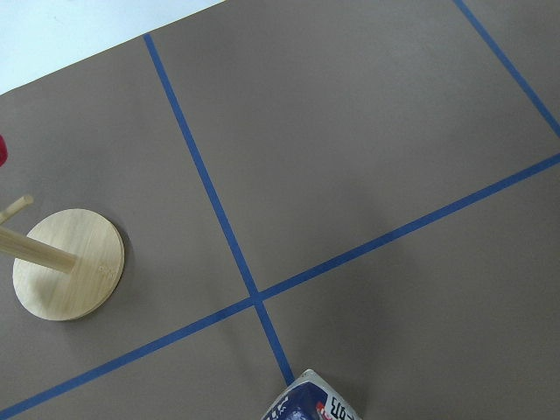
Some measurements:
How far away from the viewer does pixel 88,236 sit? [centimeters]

46.4 centimeters.

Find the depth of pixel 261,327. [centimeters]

42.9 centimeters.

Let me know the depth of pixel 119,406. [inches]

16.4 inches.

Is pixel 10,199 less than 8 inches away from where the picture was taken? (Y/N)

N.

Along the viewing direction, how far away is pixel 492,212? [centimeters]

44.7 centimeters.

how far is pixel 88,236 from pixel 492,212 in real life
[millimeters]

452 millimeters.

